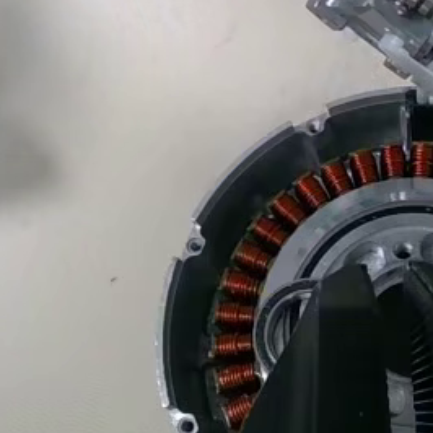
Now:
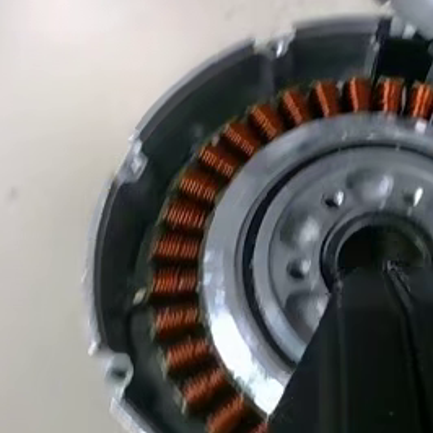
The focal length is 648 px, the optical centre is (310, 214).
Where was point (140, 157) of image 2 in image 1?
[201, 234]
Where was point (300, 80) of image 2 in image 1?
[342, 149]
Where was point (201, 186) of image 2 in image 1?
[254, 255]
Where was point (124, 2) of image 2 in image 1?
[194, 86]
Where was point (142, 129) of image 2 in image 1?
[201, 211]
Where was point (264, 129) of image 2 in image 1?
[309, 199]
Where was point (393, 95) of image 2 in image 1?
[425, 158]
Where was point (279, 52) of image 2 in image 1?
[317, 129]
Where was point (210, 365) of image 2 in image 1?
hidden
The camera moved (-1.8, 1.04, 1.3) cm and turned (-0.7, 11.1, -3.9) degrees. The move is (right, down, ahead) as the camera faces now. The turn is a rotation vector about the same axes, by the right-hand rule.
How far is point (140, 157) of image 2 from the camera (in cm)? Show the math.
In image 1: (201, 234)
Lens distortion: small
Corrected for the turn = (201, 234) rotated by (0.7, -11.1, 3.9) degrees = (65, 215)
Parallax in x = 65 - 140 = -75 px
Pixels from centre = 65 - 310 = -245 px
Depth = (focal length · move right - pixels from centre · move ahead) / parallax = (648 · (-1.8) - (-245) · 1.3) / (-75) = (-1166.4 - (-318.5)) / (-75) = -847.9 / (-75) = 11.3 cm
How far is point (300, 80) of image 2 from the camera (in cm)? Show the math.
In image 1: (342, 149)
Lens distortion: small
Corrected for the turn = (342, 149) rotated by (0.7, -11.1, 3.9) degrees = (221, 138)
Parallax in x = 221 - 300 = -79 px
Pixels from centre = 221 - 310 = -89 px
Depth = (focal length · move right - pixels from centre · move ahead) / parallax = (648 · (-1.8) - (-89) · 1.3) / (-79) = (-1166.4 - (-115.7)) / (-79) = -1050.7 / (-79) = 13.3 cm
